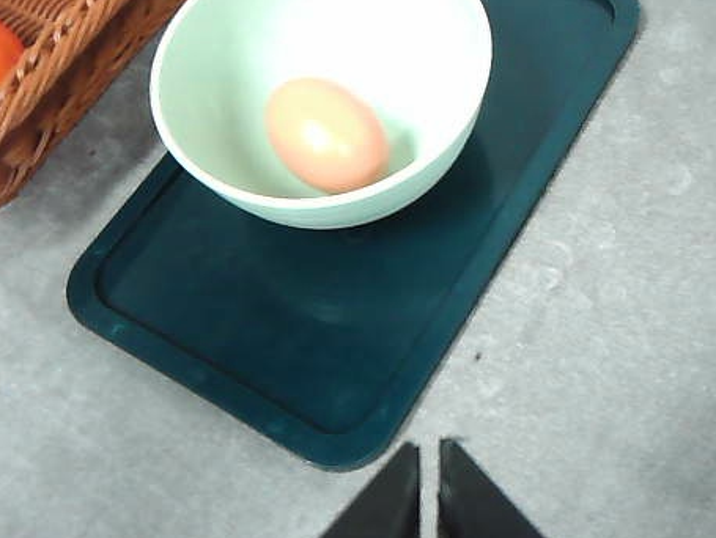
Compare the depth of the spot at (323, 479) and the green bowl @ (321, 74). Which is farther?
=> green bowl @ (321, 74)
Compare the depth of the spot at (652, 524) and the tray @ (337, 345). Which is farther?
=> tray @ (337, 345)
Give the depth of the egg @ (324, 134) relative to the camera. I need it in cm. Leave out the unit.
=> 29.4
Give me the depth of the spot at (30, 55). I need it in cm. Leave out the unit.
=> 30.7
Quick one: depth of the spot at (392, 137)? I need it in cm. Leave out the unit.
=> 32.5
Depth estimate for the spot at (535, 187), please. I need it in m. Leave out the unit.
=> 0.304
